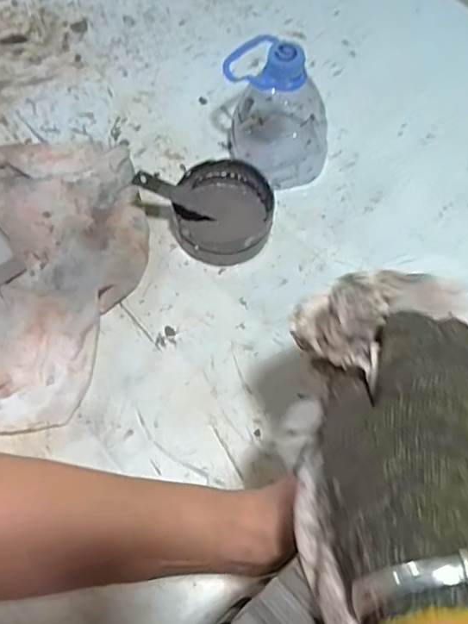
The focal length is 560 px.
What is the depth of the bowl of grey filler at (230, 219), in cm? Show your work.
Edges: (226, 158), (226, 266)
Actual size: about 9.9 cm
Size in the image = 266 - 158 = 108 px
Distance from the camera = focal length * actual size / size in the image = 560 * 9.9 / 108 = 51.3 cm
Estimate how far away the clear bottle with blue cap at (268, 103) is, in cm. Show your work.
Edges: (267, 34), (281, 190)
Actual size: about 14.6 cm
Size in the image = sqrt((281 - 267)^2 + (190 - 34)^2) = 157 px
Distance from the camera = focal length * actual size / size in the image = 560 * 14.6 / 157 = 52.1 cm
